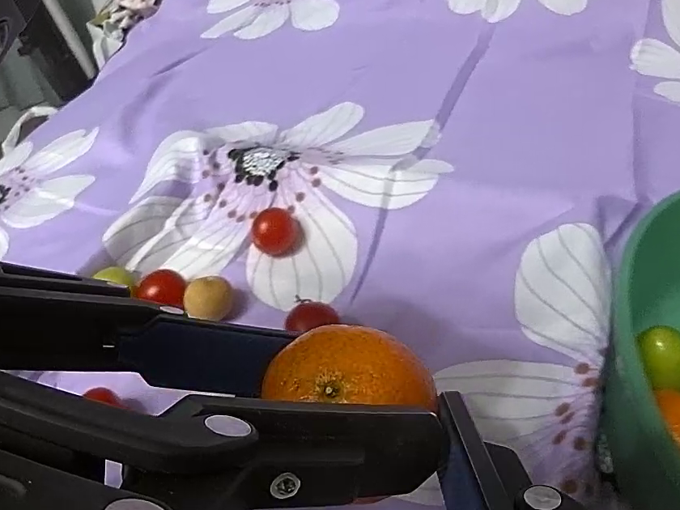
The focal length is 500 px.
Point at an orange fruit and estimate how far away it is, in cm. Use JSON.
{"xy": [335, 362], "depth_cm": 10.4}
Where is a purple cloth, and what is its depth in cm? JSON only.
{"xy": [470, 73], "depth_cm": 44.9}
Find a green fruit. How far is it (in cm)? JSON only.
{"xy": [668, 358], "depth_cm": 17.2}
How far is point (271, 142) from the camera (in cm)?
36.9
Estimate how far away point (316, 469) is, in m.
0.070
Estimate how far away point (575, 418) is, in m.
0.165
